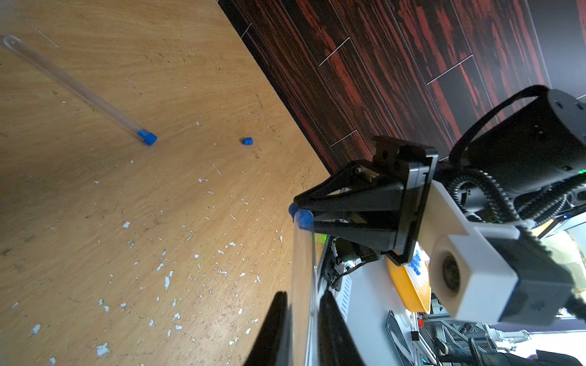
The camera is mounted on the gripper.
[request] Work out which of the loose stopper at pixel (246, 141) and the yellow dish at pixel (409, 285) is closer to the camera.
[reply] The loose stopper
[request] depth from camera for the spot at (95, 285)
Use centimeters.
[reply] 20.9 cm
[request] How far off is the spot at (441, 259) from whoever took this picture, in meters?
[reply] 0.117 m
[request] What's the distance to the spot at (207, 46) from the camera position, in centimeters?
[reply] 49.5 cm
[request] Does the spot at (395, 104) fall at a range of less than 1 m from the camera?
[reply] Yep
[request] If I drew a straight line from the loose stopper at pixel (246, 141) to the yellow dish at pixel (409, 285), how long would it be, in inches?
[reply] 27.7 in
